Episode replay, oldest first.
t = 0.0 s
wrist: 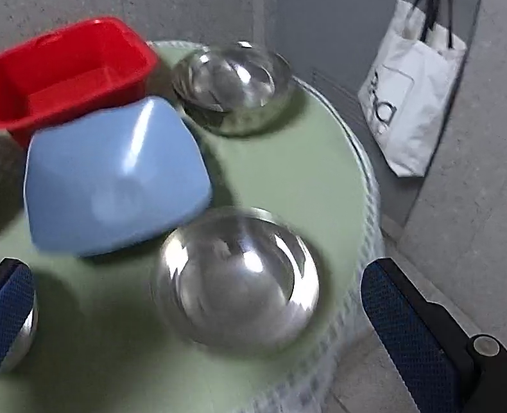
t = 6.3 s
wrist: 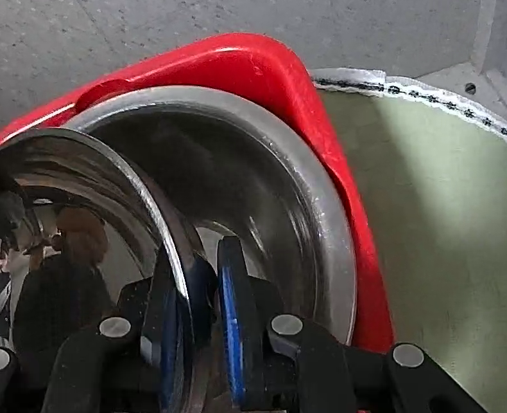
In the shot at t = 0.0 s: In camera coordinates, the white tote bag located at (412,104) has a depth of 95.0 centimetres.
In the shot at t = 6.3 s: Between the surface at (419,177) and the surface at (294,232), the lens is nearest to the surface at (294,232).
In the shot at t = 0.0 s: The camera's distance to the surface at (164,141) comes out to 40.1 centimetres.
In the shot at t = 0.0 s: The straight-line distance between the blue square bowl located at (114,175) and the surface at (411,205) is 112.9 centimetres.
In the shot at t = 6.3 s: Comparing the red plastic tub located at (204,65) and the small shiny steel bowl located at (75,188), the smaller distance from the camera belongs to the small shiny steel bowl.
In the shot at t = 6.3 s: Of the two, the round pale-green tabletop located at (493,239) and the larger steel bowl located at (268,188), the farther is the round pale-green tabletop.
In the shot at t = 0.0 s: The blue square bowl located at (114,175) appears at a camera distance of 41.2 centimetres.
